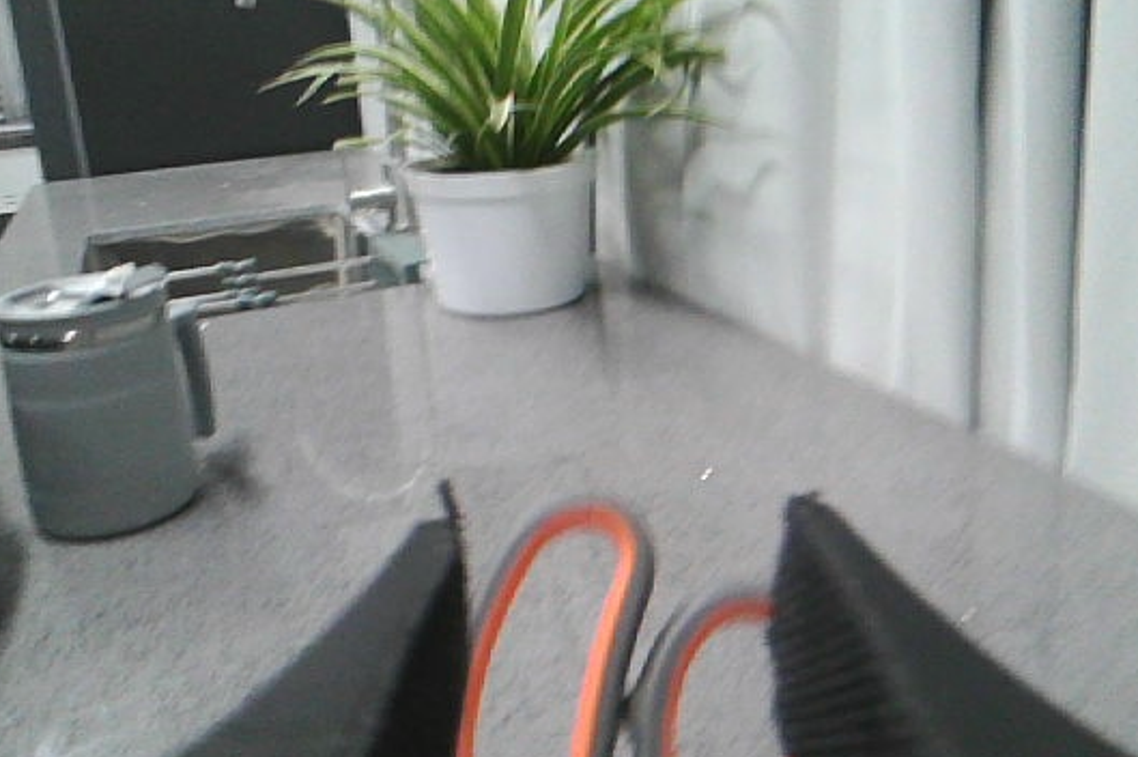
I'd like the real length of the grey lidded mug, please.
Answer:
around 14.8 centimeters
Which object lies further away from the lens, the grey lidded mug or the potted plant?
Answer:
the potted plant
